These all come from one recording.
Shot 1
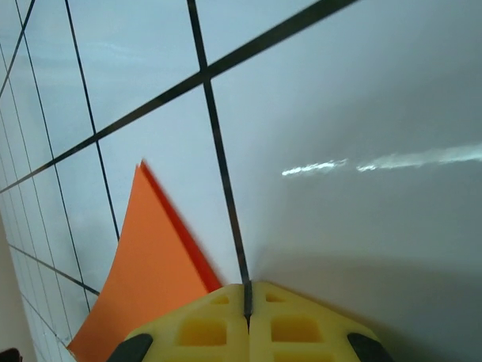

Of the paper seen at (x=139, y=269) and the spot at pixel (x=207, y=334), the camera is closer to the spot at pixel (x=207, y=334).
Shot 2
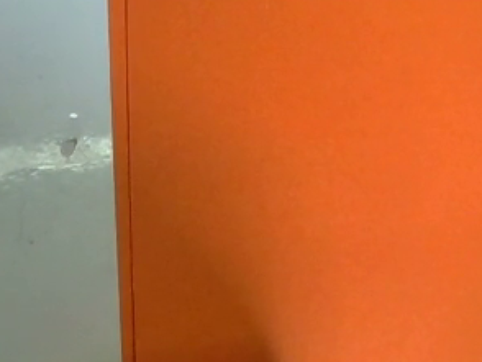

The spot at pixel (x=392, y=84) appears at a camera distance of 11 centimetres.
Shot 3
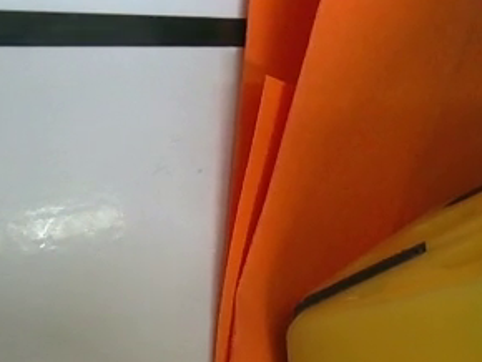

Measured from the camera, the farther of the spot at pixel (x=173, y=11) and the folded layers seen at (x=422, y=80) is the folded layers seen at (x=422, y=80).
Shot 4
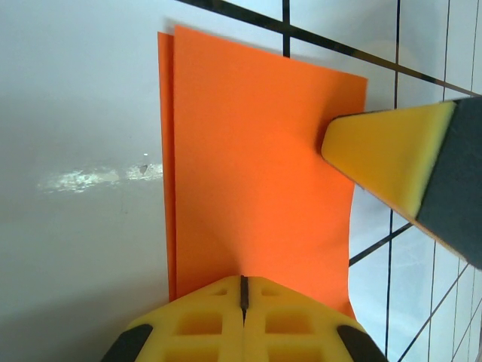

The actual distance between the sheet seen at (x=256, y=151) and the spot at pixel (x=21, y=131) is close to 6 centimetres.
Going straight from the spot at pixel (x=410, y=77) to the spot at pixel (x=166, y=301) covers 19 centimetres.
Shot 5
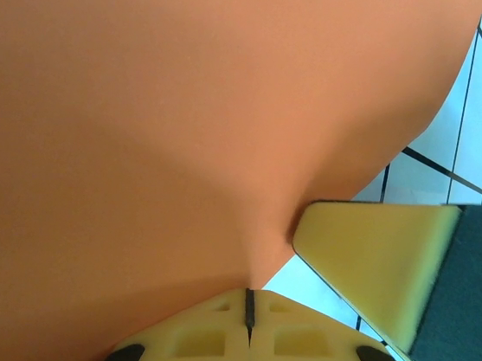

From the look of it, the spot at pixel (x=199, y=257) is 8 centimetres from the camera.
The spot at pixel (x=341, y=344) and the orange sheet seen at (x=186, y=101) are 6 centimetres apart.
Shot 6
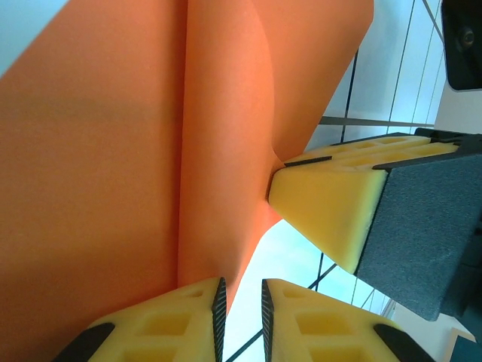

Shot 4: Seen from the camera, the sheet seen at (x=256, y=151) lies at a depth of 10 centimetres.
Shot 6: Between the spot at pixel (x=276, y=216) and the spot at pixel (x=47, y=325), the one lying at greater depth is the spot at pixel (x=276, y=216).
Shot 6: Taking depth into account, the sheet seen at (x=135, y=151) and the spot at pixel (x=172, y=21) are 3 centimetres apart.
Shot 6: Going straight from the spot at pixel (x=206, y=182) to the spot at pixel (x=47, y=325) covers 5 centimetres.
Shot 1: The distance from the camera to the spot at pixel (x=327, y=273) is 7 centimetres.
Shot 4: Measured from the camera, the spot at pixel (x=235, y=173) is 9 centimetres away.
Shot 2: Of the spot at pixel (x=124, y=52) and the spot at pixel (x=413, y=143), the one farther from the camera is the spot at pixel (x=413, y=143).
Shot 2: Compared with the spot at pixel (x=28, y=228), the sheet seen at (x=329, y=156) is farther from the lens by 3 centimetres.
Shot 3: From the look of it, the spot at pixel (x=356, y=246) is 11 centimetres from the camera.
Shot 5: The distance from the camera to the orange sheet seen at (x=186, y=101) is 7 centimetres.
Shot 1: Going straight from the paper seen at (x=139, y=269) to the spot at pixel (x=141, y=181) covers 5 centimetres.
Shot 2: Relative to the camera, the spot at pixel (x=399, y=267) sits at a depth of 11 centimetres.
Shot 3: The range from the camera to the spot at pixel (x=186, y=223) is 9 centimetres.
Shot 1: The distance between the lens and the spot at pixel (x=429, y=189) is 6 centimetres.
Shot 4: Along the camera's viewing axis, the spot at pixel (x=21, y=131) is 5 centimetres out.
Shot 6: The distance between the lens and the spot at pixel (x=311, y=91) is 13 centimetres.
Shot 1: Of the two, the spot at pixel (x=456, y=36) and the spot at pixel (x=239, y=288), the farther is the spot at pixel (x=239, y=288).
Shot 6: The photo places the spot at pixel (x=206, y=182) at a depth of 8 centimetres.
